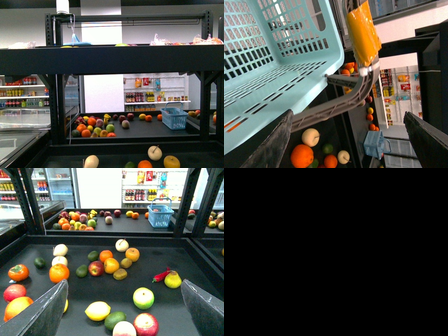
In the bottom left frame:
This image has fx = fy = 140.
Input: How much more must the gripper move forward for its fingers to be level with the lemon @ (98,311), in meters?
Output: Roughly 0.255 m.
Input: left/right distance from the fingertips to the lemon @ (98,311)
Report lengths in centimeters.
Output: 5.8 cm to the left.
